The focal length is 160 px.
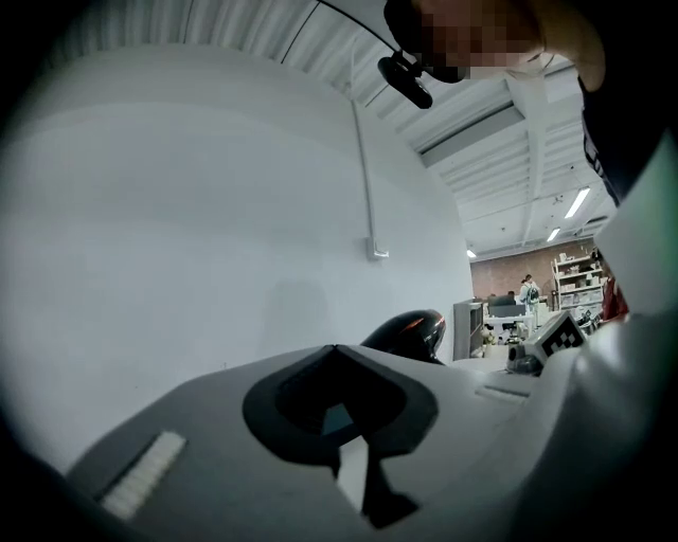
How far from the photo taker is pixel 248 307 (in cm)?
36.2

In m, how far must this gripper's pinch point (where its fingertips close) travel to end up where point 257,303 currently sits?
0.343

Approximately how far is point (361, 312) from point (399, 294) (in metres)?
0.272

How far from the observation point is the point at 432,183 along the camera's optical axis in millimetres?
1558

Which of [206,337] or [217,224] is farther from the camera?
[217,224]

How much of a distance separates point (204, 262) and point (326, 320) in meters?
0.372

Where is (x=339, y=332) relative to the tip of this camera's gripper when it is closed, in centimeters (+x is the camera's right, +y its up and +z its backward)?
(-0.4, -15.6, -39.1)

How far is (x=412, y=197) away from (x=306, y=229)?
94.4cm

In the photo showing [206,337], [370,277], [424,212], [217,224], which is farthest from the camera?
[424,212]

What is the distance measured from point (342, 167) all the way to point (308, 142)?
0.607ft

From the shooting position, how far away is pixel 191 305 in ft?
0.934

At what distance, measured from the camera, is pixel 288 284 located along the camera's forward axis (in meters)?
0.434

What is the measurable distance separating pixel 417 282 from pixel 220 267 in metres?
0.921

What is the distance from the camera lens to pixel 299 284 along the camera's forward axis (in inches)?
17.78

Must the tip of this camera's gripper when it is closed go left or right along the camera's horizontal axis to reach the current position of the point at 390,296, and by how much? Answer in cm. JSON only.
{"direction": "right", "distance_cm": 22.5}

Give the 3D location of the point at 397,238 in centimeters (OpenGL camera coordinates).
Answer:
(31.4, 16.0, -80.8)

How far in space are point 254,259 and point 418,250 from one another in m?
0.922

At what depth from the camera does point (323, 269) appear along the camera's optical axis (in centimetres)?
50.8

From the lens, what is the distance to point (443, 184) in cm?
195.7

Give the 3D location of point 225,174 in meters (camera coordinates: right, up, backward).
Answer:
(-0.326, 0.274, -0.365)

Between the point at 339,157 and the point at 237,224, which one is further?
the point at 339,157

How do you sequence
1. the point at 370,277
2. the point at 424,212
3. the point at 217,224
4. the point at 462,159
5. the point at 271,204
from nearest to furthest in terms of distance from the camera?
the point at 217,224, the point at 271,204, the point at 370,277, the point at 424,212, the point at 462,159

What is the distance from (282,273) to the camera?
16.86 inches

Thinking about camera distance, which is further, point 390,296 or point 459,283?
point 459,283

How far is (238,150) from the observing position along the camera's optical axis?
392 mm

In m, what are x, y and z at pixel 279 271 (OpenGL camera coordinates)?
(-0.162, -0.007, -0.424)

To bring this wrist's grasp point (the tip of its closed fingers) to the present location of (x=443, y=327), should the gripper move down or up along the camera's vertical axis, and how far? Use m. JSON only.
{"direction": "down", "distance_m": 0.041}
